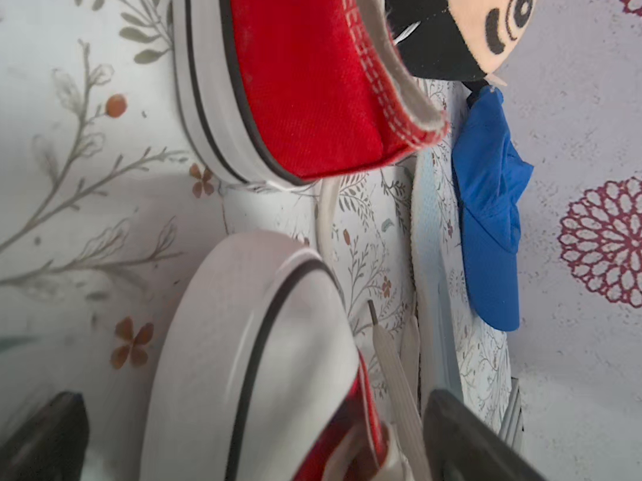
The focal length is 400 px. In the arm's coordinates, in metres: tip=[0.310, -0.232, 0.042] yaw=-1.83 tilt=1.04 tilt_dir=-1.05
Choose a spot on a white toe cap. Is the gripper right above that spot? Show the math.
White toe cap: pixel (300, 363)
Spot straight below the gripper: (264, 410)
Offset right in the image: about 0.010 m
Offset up in the image: about 0.009 m
Image right, in the arm's axes = (cos(yaw), sin(yaw)) = (cos(-1.83), sin(-1.83)) = (-0.256, -0.967)
Image up, in the arm's axes = (-sin(yaw), cos(yaw)) = (0.967, -0.256)
Move = offset right * image right + offset up * image up = 0.010 * (-0.256, -0.967) + 0.009 * (0.967, -0.256) = (0.006, -0.012) m
Target = tip + move = (0.310, -0.232) + (0.006, -0.012) = (0.316, -0.244) m
Length of the move = sqrt(0.006^2 + (-0.012)^2) = 0.013 m
Lined up (within 0.02 m)? 0.013 < 0.02, so yes
